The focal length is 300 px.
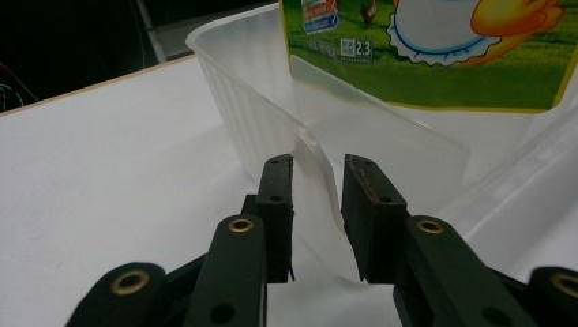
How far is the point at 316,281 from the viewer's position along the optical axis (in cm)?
14.6

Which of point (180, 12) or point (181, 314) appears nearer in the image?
point (181, 314)

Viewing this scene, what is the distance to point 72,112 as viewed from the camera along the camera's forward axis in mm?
287

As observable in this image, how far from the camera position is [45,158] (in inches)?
9.24

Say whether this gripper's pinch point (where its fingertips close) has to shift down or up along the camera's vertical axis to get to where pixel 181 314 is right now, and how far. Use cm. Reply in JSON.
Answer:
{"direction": "down", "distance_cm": 2.4}

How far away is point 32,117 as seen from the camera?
0.284m

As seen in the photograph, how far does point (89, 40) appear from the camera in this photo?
4.121ft

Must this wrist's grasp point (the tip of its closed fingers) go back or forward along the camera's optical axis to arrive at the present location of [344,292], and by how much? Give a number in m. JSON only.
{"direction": "forward", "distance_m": 0.027}

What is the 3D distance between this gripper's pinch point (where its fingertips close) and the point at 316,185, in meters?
0.023

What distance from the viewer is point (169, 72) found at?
33.6cm

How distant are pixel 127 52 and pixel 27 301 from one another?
1522mm

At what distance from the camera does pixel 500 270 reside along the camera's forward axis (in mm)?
141

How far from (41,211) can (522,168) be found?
31.4cm

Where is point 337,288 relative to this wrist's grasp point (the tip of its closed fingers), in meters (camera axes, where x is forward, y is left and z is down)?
(0.029, -0.014, 0.052)

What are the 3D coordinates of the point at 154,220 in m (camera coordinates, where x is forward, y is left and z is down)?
(0.182, 0.083, 0.035)

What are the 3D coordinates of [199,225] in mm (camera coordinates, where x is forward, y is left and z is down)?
(176, 53, 37)

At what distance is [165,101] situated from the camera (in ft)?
0.942

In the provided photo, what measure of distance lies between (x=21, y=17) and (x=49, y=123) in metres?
1.417

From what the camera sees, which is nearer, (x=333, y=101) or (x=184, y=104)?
(x=333, y=101)

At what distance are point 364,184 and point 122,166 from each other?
0.202m

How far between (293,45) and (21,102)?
5.789 feet

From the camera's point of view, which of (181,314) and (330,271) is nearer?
(181,314)

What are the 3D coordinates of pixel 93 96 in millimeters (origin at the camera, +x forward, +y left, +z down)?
(307, 205, -71)

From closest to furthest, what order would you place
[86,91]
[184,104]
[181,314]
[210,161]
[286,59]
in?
[181,314]
[286,59]
[210,161]
[184,104]
[86,91]

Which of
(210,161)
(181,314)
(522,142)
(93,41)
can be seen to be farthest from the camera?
(93,41)

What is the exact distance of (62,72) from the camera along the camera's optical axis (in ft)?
4.470
